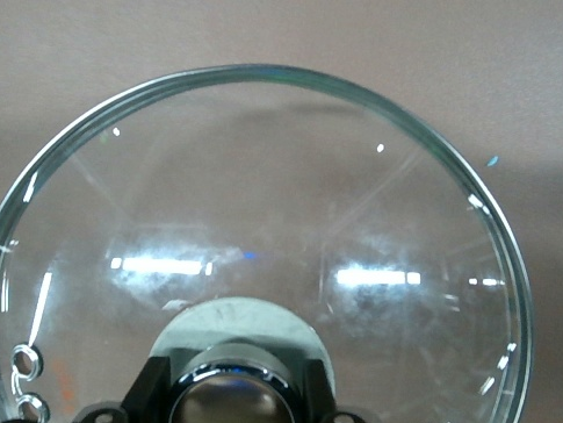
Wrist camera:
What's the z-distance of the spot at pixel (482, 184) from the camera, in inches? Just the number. 7
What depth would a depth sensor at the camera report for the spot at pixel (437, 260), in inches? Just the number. 8
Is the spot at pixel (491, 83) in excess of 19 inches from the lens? No.
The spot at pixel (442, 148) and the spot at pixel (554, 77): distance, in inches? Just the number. 5
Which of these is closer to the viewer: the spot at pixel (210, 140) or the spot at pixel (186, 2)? spot at pixel (210, 140)
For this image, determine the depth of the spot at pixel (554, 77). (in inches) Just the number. 10
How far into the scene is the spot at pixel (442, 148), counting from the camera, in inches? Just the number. 7
